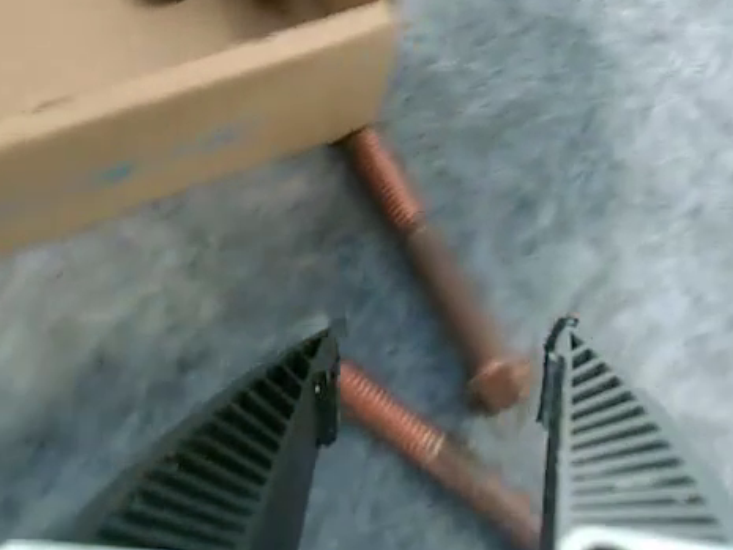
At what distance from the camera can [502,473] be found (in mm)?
168

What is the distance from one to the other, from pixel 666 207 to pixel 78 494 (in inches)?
6.21

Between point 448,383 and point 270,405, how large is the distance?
69 mm

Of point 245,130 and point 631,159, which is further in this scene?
point 631,159

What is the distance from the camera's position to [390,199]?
6.95 inches

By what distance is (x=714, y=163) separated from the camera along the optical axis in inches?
7.44

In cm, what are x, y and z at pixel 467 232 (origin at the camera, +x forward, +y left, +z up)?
(17.9, -2.6, 1.1)

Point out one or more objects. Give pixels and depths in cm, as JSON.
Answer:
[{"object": "cardboard box", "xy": [111, 142], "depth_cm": 13.6}]

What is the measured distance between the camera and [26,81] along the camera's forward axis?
0.176 meters

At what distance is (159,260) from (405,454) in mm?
74

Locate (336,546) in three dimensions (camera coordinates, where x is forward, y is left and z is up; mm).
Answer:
(161, 7, -60)

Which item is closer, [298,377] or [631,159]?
[298,377]

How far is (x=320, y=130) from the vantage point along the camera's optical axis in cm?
16.9

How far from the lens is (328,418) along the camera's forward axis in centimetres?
12.5

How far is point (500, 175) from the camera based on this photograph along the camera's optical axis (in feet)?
0.601

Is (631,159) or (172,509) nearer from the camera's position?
(172,509)

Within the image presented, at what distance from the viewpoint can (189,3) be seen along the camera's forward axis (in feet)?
0.603

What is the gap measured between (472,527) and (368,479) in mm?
26
